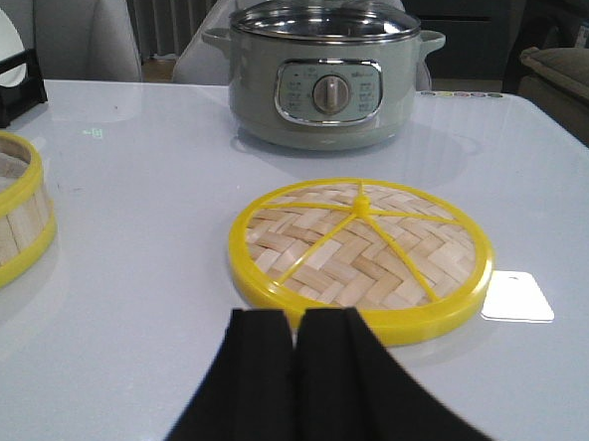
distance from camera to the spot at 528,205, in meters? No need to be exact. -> It's 0.52 metres away.
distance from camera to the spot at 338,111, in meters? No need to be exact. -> It's 0.54 metres away.
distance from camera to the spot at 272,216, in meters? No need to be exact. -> It's 0.43 metres away.
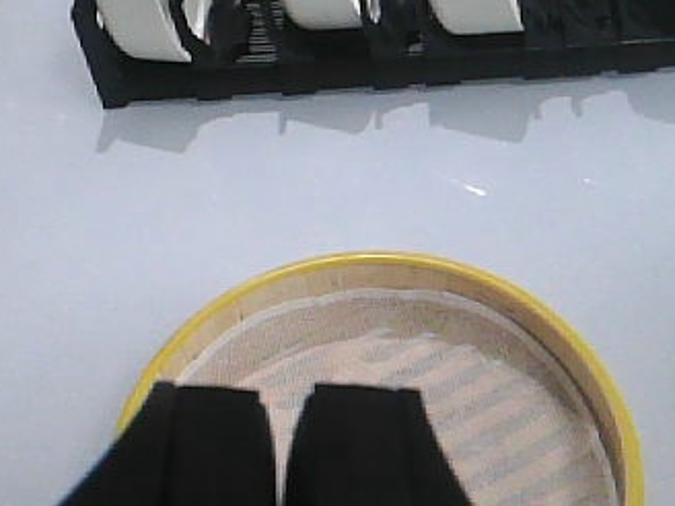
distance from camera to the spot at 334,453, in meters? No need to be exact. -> It's 0.10 metres away.
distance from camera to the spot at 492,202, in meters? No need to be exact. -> It's 0.59 metres away.
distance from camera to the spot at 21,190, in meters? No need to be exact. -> It's 0.63 metres away.
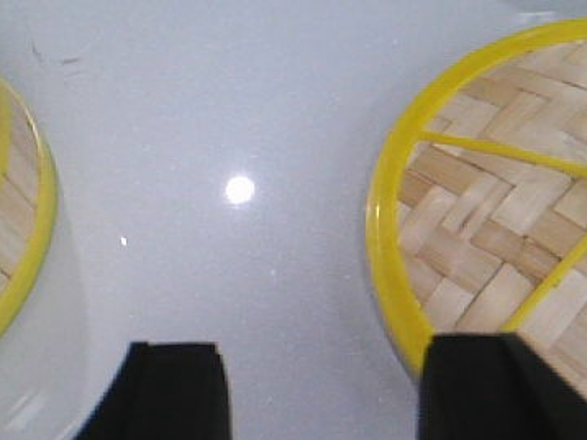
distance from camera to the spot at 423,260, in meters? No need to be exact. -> It's 0.34 metres away.
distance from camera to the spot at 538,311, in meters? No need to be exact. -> It's 0.32 metres away.
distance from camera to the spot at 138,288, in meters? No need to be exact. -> It's 0.38 metres away.
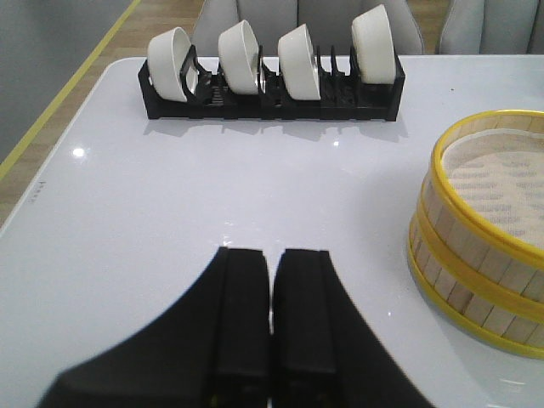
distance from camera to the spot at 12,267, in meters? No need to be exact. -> It's 0.47 metres away.
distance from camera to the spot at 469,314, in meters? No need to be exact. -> It's 0.39 metres away.
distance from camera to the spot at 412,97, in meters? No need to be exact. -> It's 0.72 metres away.
